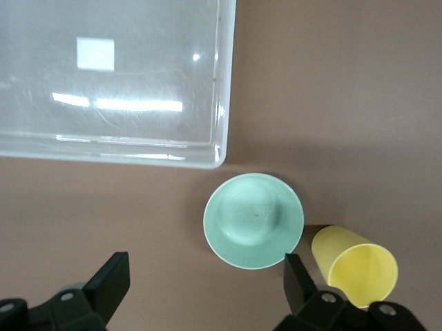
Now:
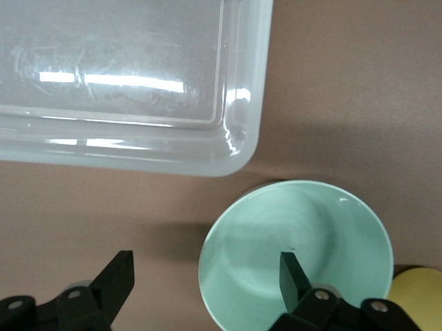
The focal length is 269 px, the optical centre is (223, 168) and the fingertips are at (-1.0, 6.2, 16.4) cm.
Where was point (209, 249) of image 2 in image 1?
[208, 213]
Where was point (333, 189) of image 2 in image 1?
[275, 180]
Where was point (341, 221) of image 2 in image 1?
[282, 198]
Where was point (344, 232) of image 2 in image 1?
[284, 205]
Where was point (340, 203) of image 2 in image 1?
[280, 188]
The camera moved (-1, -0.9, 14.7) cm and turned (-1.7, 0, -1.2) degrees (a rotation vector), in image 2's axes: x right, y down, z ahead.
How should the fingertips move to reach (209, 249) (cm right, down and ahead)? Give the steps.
Match in image 1: (208, 213)
Lens distortion: small
With the camera's turn undone = (208, 213) rotated by (1.7, 0, 1.2) degrees = (207, 205)
Disparity in y = 205 - 249 = -44 px
Pixels from centre = 205 - 168 = 37 px
Depth = (focal length * move down - pixels from centre * move ahead) / disparity = (269 * (-0.9) - 37 * 14.7) / (-44) = (-242.1 - 543.9) / (-44) = -786 / (-44) = 17.9 cm
Right of the camera = (x - centre x) * depth / focal length = (209 - 223) * 17.9 / 269 = -0.9 cm
Down from the camera = (y - centre y) * depth / focal length = (249 - 168) * 17.9 / 269 = 5.4 cm
From the fingertips = (right, down, depth) - fingertips = (-0.9, 5.4, 17.9) - (-1.0, 6.2, 16.4) = (0.1, -0.8, 1.5) cm
Between the fingers? no
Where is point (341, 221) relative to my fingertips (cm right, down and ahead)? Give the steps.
Match in image 1: (282, 198)
Lens distortion: small
With the camera's turn undone = (282, 198) rotated by (1.7, 0, 1.2) degrees = (281, 191)
Disparity in x = 281 - 341 = -60 px
Pixels from centre = 281 - 223 = 58 px
Depth = (focal length * move right - pixels from centre * move ahead) / disparity = (269 * (-1) - 58 * 14.7) / (-60) = (-269 - 852.6) / (-60) = -1121.6 / (-60) = 18.7 cm
Right of the camera = (x - centre x) * depth / focal length = (341 - 223) * 18.7 / 269 = 8.2 cm
Down from the camera = (y - centre y) * depth / focal length = (221 - 168) * 18.7 / 269 = 3.7 cm
From the fingertips = (right, down, depth) - fingertips = (8.2, 3.7, 18.7) - (-1.0, 6.2, 16.4) = (9.2, -2.5, 2.3) cm
Between the fingers? no
